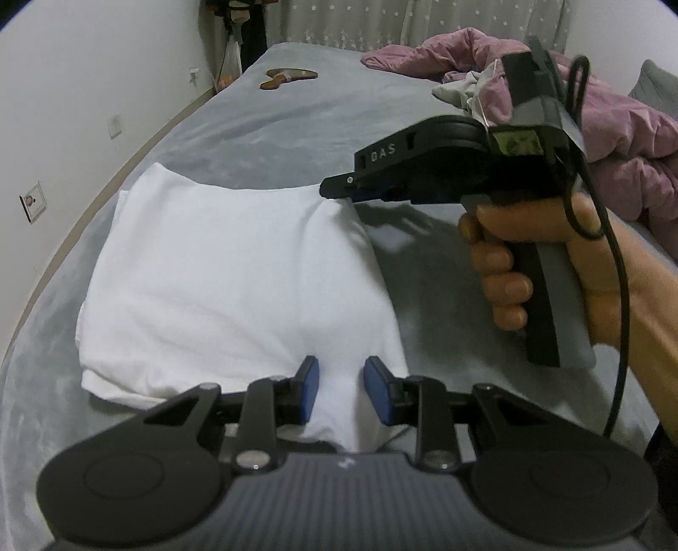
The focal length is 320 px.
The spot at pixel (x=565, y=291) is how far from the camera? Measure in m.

around 0.148 m

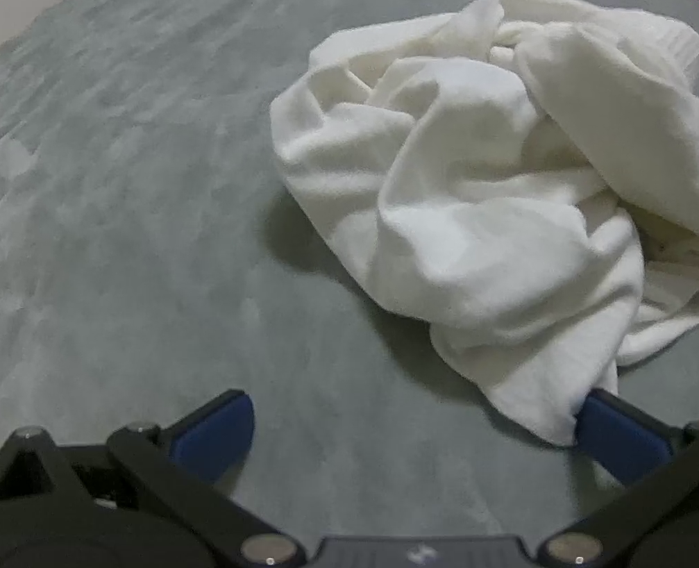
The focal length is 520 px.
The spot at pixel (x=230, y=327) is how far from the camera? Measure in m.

around 0.174 m

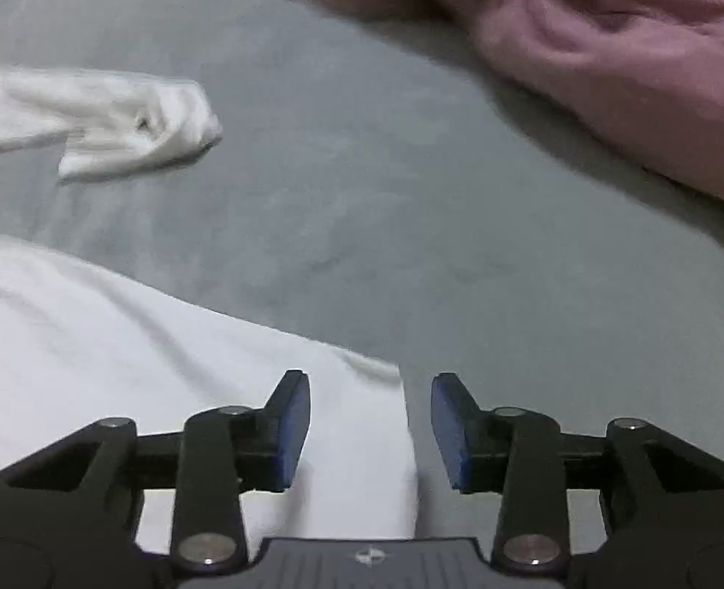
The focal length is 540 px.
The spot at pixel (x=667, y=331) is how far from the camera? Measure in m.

around 0.238 m

